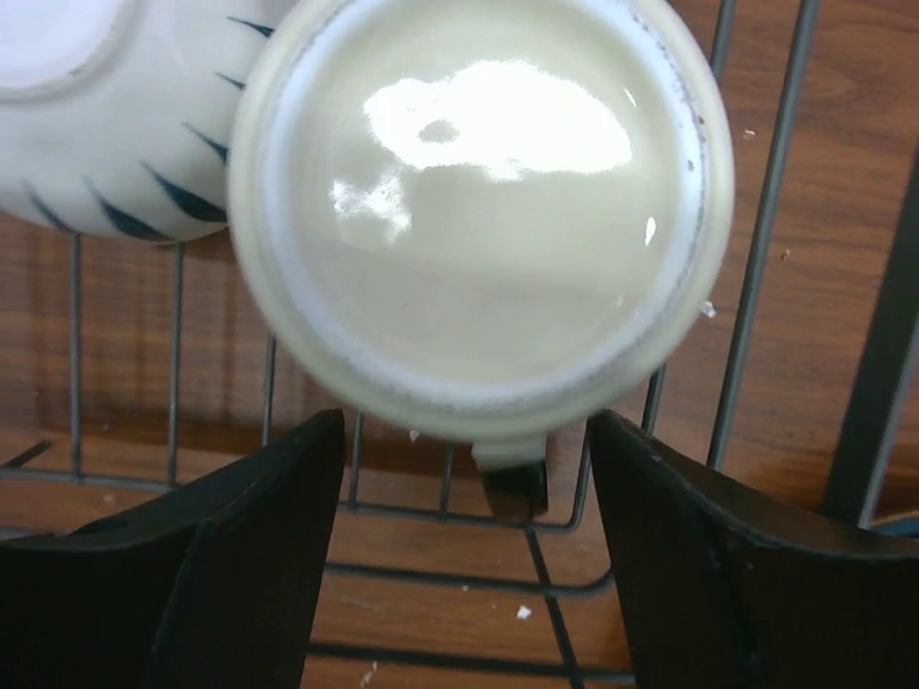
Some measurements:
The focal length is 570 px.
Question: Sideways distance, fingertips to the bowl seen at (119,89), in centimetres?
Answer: left 7.2cm

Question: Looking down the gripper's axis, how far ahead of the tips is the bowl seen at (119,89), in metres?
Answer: 0.034m

